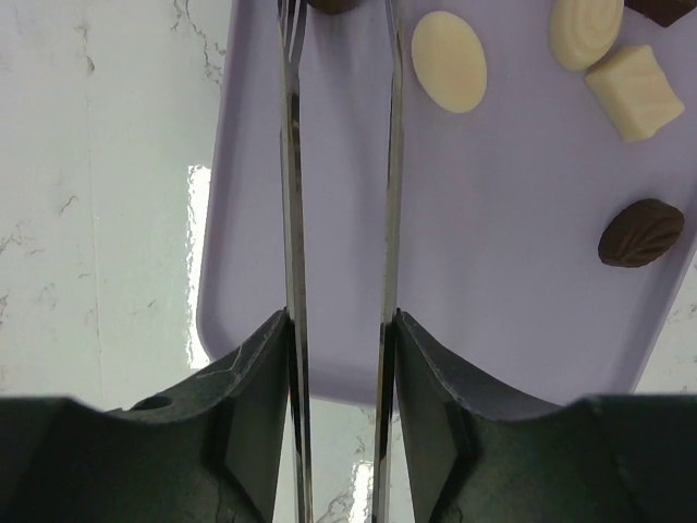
Prompt: Which direction must the cream swirl be moved, horizontally, to be centred in the photograph?
Response: Left.

Prompt: is the lilac tray near [490, 274] too far away for the fingertips if they can only reach 6 cm? (Y/N)
Response: Y.

Prompt: Keeping the lilac tray near [490, 274] where it is, which way must the cream block near [634, 92] be moved to reach it, right or left?
Response: Left.

Prompt: For the lilac tray near [490, 274] to reach the cream swirl, which vertical direction in the image does it need to move?
Response: Up.

